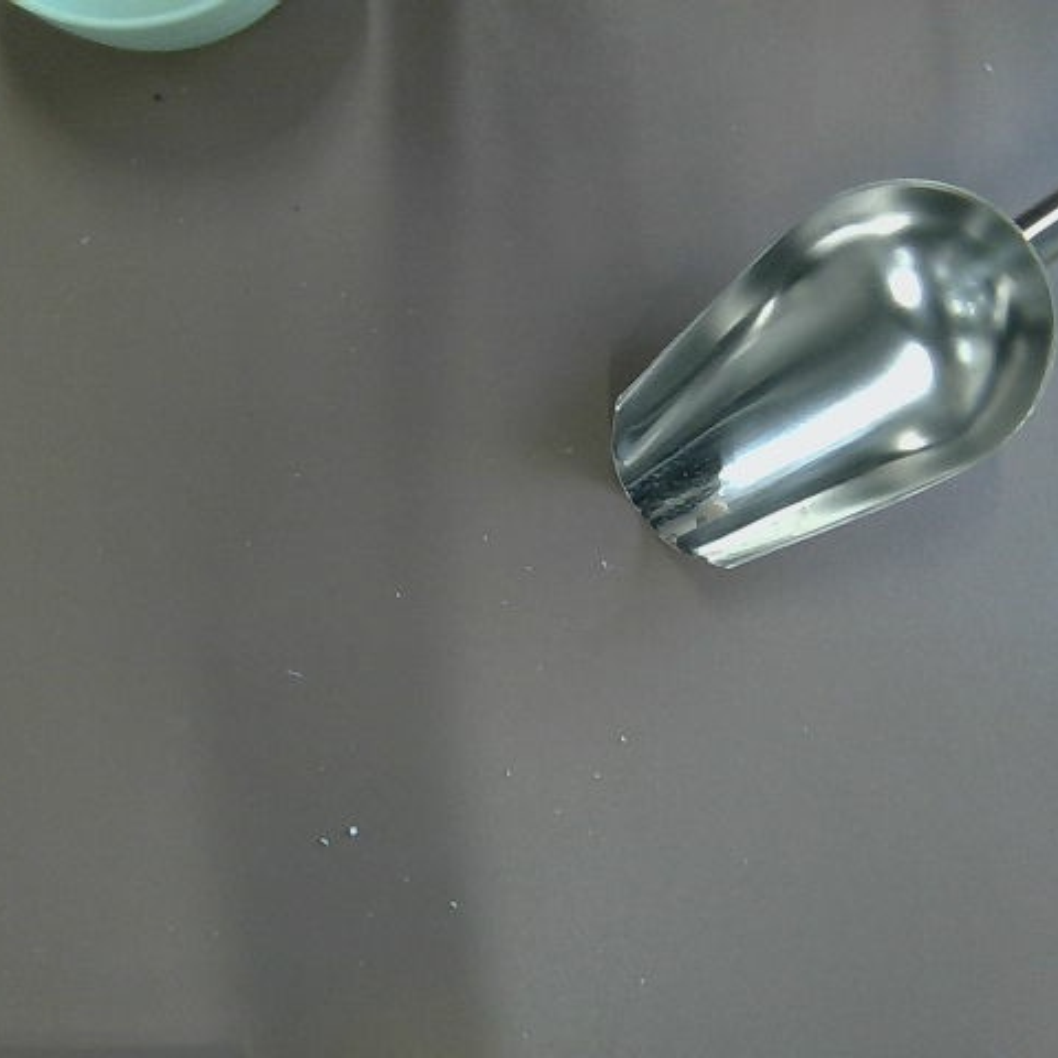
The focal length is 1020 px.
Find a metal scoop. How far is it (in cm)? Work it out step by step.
Pixel: (836, 375)
Endpoints: (861, 188), (1029, 412)
Apparent span = √((1029 - 861)² + (412 - 188)²) = 280 px
Actual span ≈ 9.1 cm
Distance from the camera = focal length × actual span / apparent span = 1020 × 9.1 / 280 = 33.1 cm
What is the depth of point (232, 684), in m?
0.37
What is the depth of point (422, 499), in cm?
36.8
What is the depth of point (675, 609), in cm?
36.6
